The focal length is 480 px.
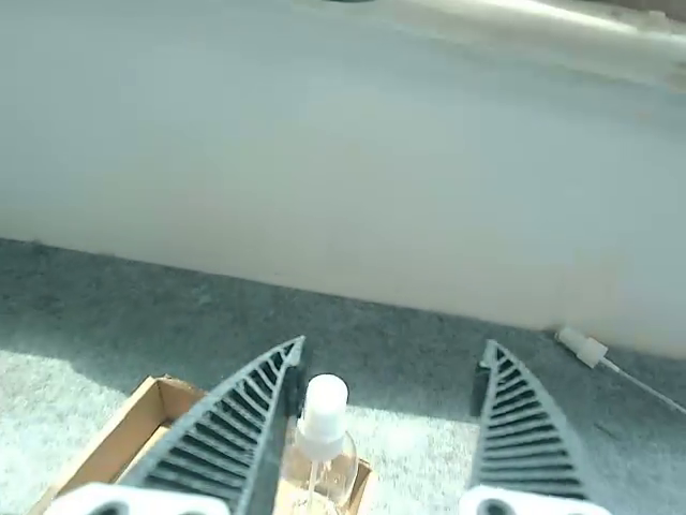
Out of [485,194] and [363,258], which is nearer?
[485,194]

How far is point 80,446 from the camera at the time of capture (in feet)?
0.992

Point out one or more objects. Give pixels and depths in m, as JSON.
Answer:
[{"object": "capped bottle", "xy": [316, 460], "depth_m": 0.207}]

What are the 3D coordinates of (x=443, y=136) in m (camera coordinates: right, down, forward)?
(0.062, -0.086, 0.342)

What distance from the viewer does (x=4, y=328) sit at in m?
0.357

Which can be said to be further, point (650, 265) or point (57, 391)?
point (650, 265)

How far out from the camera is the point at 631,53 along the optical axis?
0.866 feet

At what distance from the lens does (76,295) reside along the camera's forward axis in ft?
1.286

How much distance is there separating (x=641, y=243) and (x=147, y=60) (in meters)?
0.391

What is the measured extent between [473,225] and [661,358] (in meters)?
0.240

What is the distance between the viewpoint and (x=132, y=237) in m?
0.419

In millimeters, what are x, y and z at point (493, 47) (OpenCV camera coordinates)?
(77, -117, 270)

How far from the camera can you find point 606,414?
394 millimetres

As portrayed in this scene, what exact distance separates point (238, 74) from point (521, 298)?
0.979ft

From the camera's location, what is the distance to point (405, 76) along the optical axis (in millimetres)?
316

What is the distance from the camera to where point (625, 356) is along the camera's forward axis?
1.481 ft

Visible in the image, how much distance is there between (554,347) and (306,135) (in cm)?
29.2

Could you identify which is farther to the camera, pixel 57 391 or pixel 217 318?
pixel 217 318
